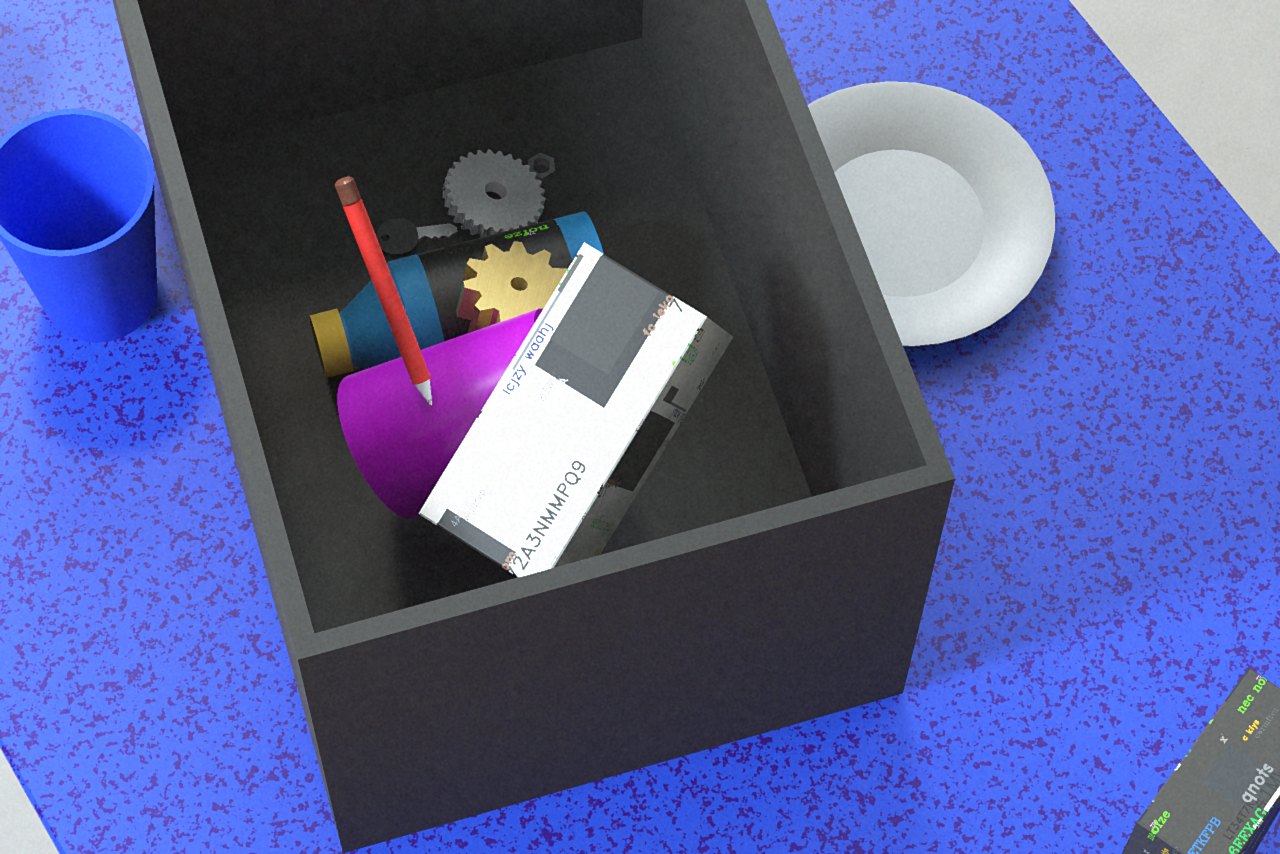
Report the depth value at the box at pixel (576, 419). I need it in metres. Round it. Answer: 1.2 m.
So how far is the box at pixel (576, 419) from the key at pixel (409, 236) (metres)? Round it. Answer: 0.3 m.
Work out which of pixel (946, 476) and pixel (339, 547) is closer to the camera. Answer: Pixel (946, 476).
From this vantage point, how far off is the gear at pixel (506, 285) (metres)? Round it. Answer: 1.3 m.
